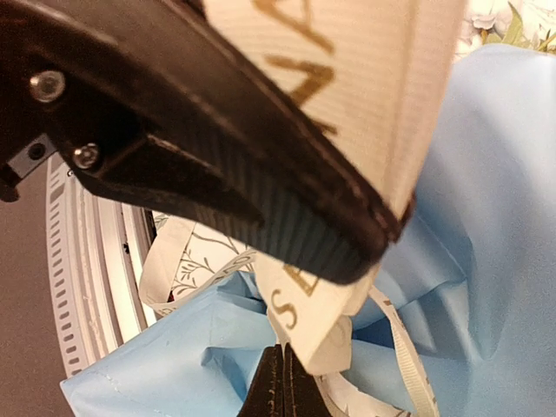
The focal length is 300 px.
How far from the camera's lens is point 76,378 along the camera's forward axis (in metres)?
0.117

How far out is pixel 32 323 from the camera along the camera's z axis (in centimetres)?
22.2

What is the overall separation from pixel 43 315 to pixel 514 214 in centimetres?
37.5

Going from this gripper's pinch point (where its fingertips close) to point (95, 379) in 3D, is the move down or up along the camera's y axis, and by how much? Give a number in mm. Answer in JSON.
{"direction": "down", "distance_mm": 35}

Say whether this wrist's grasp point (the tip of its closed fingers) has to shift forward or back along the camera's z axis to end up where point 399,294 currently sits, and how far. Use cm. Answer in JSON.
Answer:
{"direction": "forward", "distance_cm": 2.1}

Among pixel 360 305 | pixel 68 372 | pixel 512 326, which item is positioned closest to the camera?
pixel 360 305

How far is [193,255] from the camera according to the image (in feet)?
0.676

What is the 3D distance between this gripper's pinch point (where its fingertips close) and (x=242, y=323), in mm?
25

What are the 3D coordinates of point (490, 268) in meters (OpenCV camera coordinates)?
(0.083, 0.024, 0.095)

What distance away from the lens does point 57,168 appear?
28.4cm

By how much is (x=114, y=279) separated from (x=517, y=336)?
0.268 m

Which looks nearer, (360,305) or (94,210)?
(360,305)

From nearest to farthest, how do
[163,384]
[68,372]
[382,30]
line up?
[382,30], [163,384], [68,372]

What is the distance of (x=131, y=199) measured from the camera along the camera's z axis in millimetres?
62

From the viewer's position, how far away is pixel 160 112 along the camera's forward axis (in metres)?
0.032

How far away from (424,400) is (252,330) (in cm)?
6.9

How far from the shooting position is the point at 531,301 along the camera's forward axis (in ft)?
0.273

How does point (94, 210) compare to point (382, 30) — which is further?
point (94, 210)

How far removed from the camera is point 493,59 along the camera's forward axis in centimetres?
11.8

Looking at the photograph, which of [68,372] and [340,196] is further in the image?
[68,372]

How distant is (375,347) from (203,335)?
70 millimetres

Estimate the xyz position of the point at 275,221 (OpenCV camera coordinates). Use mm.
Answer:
(-1, 2, 39)

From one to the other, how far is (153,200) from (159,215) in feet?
0.600

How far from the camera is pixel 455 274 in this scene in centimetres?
10.9

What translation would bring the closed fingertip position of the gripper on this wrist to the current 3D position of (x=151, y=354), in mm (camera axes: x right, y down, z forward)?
(-59, 15, 21)

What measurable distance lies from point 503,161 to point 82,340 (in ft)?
1.040

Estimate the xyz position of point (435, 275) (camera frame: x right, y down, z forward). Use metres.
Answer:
(0.066, 0.029, 0.111)
